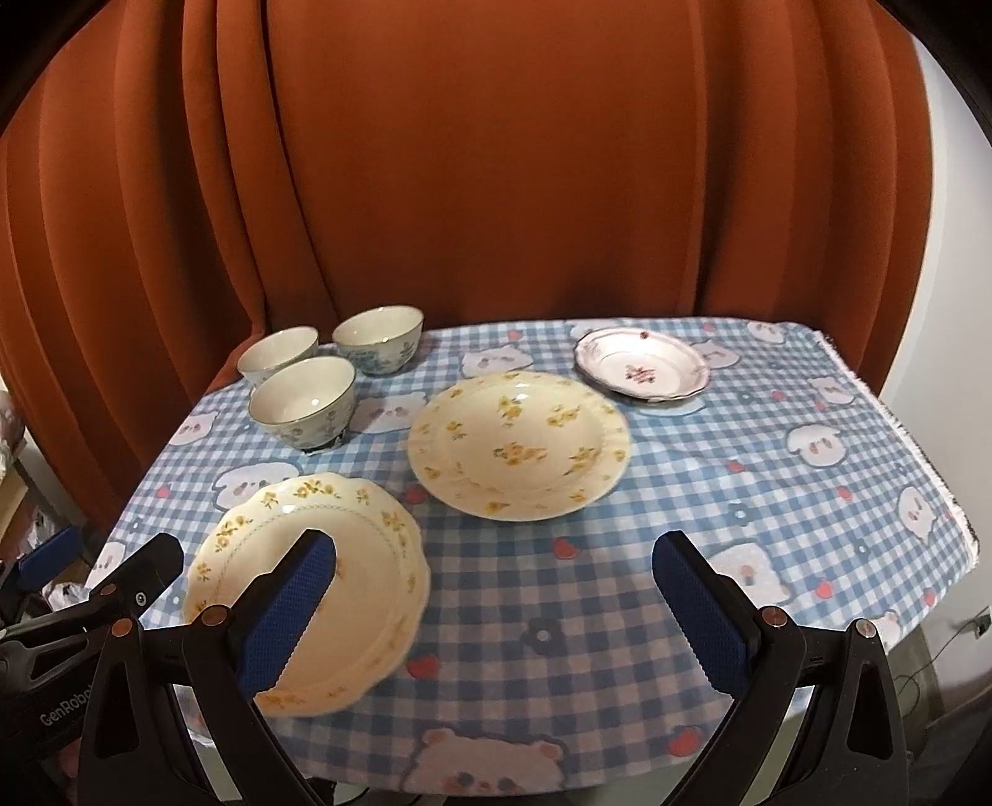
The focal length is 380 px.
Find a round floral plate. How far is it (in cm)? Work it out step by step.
Position in the image: (511, 446)
Opposite edges: (408, 452), (629, 440)
Size in pixels = √((629 - 408)² + (452 - 440)²) = 221 px
Real size ≈ 20.3 cm
Distance from the camera = focal length × real size / size in pixels = 380 × 20.3 / 221 = 34.9 cm
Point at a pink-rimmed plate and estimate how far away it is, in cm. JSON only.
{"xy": [652, 367], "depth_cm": 48.0}
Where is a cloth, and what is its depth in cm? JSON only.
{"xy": [552, 667], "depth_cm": 21.7}
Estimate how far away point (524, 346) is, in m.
0.554
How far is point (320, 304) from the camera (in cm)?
55.4
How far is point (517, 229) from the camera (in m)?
0.506
